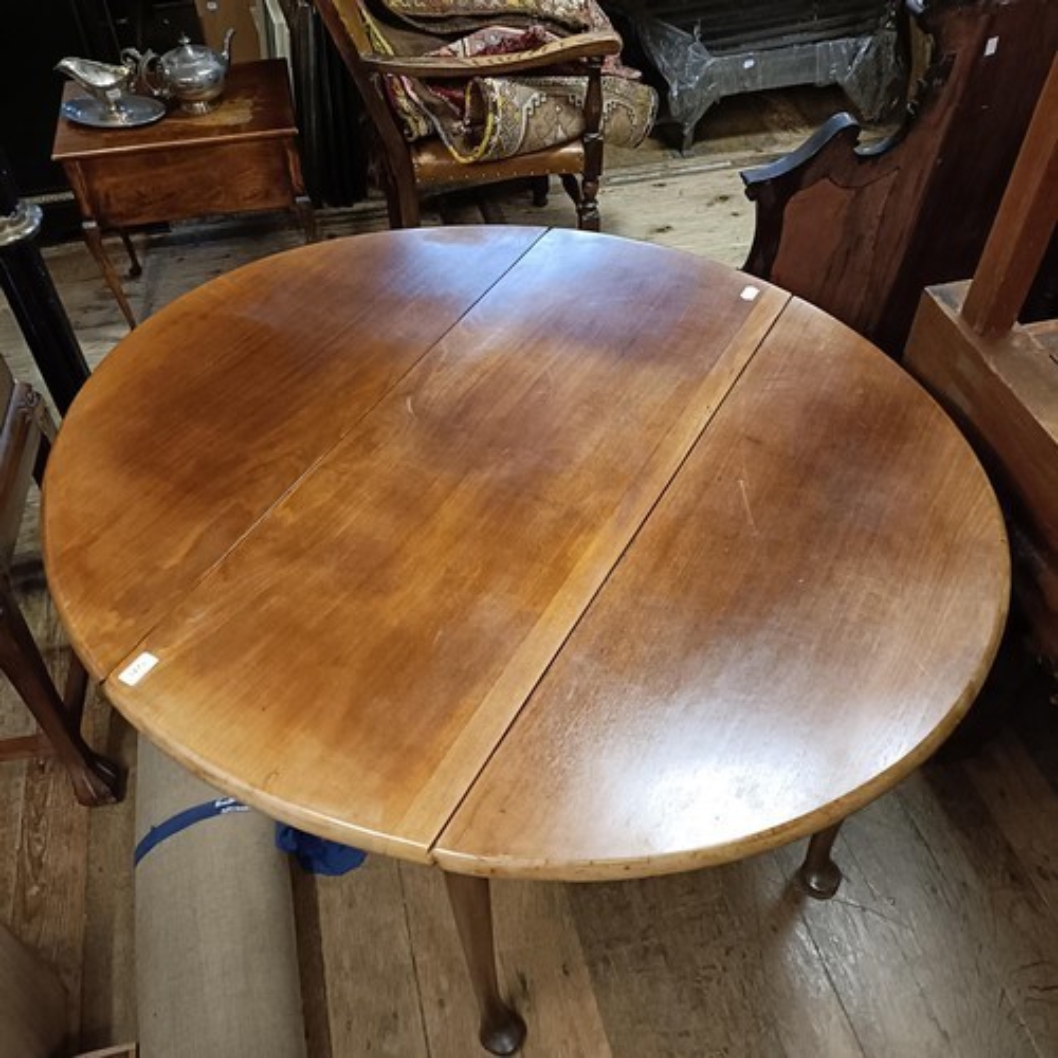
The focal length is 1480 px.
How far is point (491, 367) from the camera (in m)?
2.314
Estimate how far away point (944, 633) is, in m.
2.002
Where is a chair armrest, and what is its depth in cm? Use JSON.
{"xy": [496, 62], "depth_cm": 320.7}
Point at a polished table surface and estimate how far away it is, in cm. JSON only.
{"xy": [525, 549], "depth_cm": 208.2}
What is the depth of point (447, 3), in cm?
346.7
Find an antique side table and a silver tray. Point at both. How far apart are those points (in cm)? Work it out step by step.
Antique side table: pixel (187, 163), depth ≈ 318.9 cm
Silver tray: pixel (115, 115), depth ≈ 318.5 cm
Offset across the image ≈ 18.6 cm
Depth offset = 318.9 - 318.5 = 0.4 cm
Distance = √(offset across the image² + depth offset²) = √(18.6² + 0.4²) = 18.6 cm
